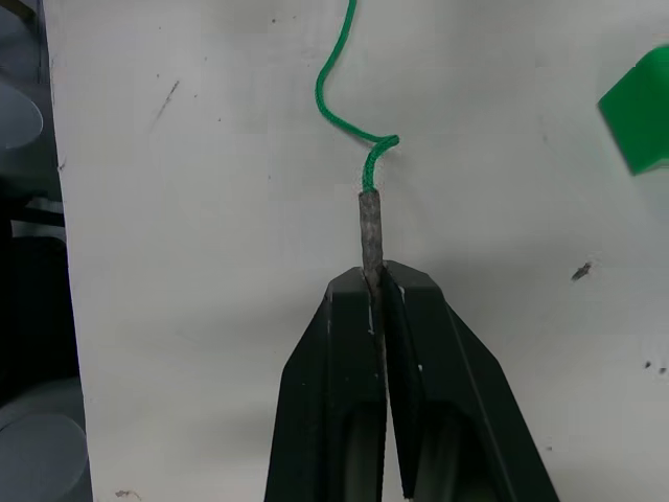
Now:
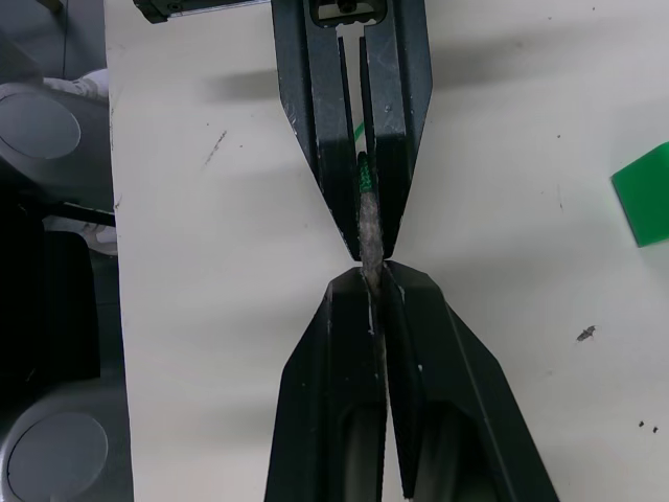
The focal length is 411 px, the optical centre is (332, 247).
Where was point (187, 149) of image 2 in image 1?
[137, 102]
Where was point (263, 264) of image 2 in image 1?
[224, 218]
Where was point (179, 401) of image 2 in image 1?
[136, 373]
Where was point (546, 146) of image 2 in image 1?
[525, 76]
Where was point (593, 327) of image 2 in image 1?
[588, 264]
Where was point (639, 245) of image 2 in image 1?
[633, 174]
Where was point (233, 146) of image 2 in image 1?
[187, 97]
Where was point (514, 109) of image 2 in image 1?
[489, 39]
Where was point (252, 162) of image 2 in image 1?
[208, 112]
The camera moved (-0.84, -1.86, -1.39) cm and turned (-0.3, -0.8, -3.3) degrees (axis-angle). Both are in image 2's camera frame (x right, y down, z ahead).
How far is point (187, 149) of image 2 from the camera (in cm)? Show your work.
In image 1: (137, 102)
Lens distortion: small
With the camera's turn undone = (137, 102) rotated by (0.3, 0.8, 3.3) degrees = (152, 90)
Disparity in y = 90 − 149 = -59 px
Pixels from centre = 90 − 247 = -157 px
Depth = (focal length × move down − pixels from centre × move ahead) / disparity = (411 × (-1.86) − (-157) × (-1.39)) / (-59) = (-764.46 − 218.23) / (-59) = -982.69 / (-59) = 16.7 cm
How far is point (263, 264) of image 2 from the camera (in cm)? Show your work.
In image 1: (224, 218)
Lens distortion: small
With the camera's turn undone = (224, 218) rotated by (0.3, 0.8, 3.3) degrees = (232, 210)
Disparity in y = 210 − 264 = -54 px
Pixels from centre = 210 − 247 = -37 px
Depth = (focal length × move down − pixels from centre × move ahead) / disparity = (411 × (-1.86) − (-37) × (-1.39)) / (-54) = (-764.46 − 51.43) / (-54) = -815.89 / (-54) = 15.1 cm
